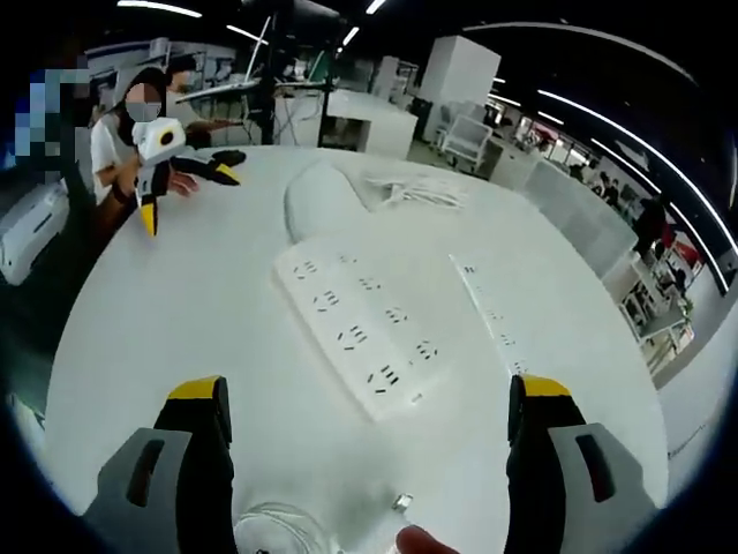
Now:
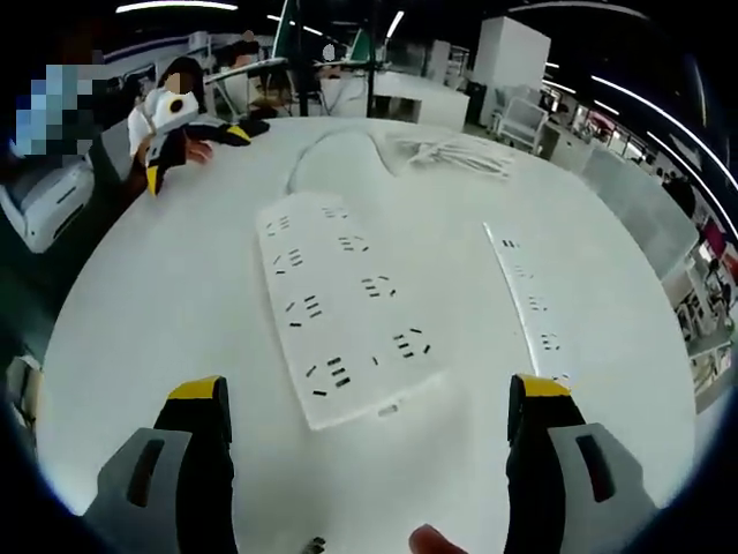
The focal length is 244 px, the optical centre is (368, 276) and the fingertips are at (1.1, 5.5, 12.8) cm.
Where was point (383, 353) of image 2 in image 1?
[413, 357]
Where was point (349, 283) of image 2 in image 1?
[377, 314]
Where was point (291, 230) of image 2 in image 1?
[318, 274]
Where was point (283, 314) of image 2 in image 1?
[333, 341]
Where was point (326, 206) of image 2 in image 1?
[339, 251]
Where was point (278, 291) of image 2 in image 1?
[325, 325]
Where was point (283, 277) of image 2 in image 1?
[324, 314]
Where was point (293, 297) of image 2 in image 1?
[339, 328]
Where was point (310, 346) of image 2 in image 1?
[365, 362]
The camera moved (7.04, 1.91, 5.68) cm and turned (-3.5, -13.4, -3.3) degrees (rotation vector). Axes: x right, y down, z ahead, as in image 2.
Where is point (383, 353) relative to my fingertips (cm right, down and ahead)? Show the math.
Match in image 1: (413, 357)
Lens distortion: small
With the camera's turn undone = (413, 357) rotated by (3.5, 13.4, 3.3) degrees = (470, 350)
Shift in x = 470 - 383 = 87 px
Pixels from centre = 470 - 368 = 102 px
Depth = (focal length × move right - pixels from centre × move ahead) / shift = (244 × 7.04 - 102 × 5.68) / 87 = (1717.76 - 579.36) / 87 = 1138.4 / 87 = 13.1 cm
Right of the camera ≈ 0.8 cm
Down from the camera ≈ 4.3 cm
Offset = (right, down, depth) - fingertips = (0.8, 4.3, 13.1) - (1.1, 5.5, 12.8) = (-0.3, -1.2, 0.3) cm
Would the fingertips close on that exact spot? maybe
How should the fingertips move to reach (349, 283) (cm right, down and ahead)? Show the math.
Match in image 1: (377, 314)
Lens distortion: small
With the camera's turn undone = (377, 314) rotated by (3.5, 13.4, 3.3) degrees = (434, 302)
Shift in x = 434 - 349 = 85 px
Pixels from centre = 434 - 368 = 66 px
Depth = (focal length × move right - pixels from centre × move ahead) / shift = (244 × 7.04 - 66 × 5.68) / 85 = (1717.76 - 374.88) / 85 = 1342.88 / 85 = 15.8 cm
Right of the camera = (x - centre x) × depth / focal length = (349 - 368) × 15.8 / 244 = -1.2 cm
Down from the camera = (y - centre y) × depth / focal length = (283 - 276) × 15.8 / 244 = 0.5 cm
Offset = (right, down, depth) - fingertips = (-1.2, 0.5, 15.8) - (1.1, 5.5, 12.8) = (-2.3, -5.0, 3.0) cm
Would the fingertips close on that exact spot? no
